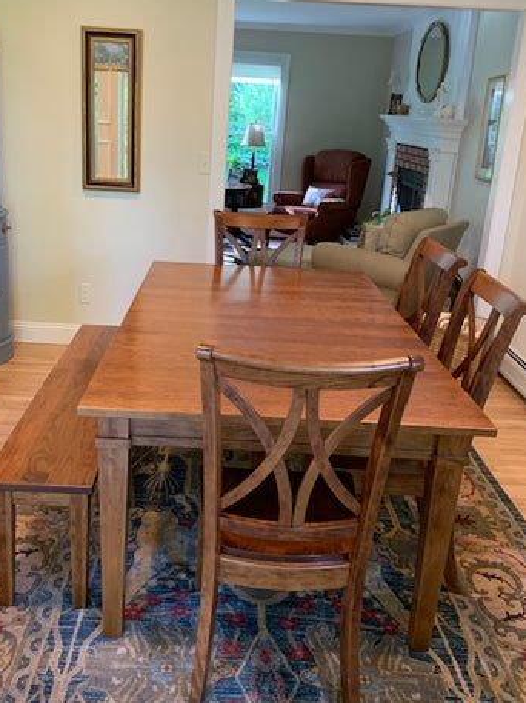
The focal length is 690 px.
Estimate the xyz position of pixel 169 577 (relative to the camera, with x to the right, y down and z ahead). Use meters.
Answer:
(-0.30, 0.73, 2.24)

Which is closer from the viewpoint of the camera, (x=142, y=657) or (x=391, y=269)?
(x=142, y=657)

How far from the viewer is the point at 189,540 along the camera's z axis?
8.00 feet

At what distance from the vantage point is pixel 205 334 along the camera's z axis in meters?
2.13

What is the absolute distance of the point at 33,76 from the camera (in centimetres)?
382

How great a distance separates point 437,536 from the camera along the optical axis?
1861 mm

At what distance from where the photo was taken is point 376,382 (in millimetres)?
1377

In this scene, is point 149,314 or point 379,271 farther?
point 379,271

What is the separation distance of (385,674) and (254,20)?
778 centimetres

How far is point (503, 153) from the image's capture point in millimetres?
4126

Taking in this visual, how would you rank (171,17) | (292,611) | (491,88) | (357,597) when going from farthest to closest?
(491,88), (171,17), (292,611), (357,597)

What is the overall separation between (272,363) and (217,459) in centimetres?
31

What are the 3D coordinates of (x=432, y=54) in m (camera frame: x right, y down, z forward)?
(1.64, -2.87, 6.64)

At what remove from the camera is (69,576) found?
2.20 meters

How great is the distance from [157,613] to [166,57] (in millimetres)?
3050

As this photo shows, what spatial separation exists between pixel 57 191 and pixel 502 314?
114 inches

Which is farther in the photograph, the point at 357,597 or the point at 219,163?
the point at 219,163

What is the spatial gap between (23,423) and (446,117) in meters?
4.91

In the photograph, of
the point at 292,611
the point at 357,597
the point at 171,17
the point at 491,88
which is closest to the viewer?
the point at 357,597

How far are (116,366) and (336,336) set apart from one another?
0.73m

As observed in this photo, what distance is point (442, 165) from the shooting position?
6.05 m

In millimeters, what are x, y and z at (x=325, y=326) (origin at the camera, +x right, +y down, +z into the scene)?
(206, -83, 2296)

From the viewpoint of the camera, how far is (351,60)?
8.70 meters
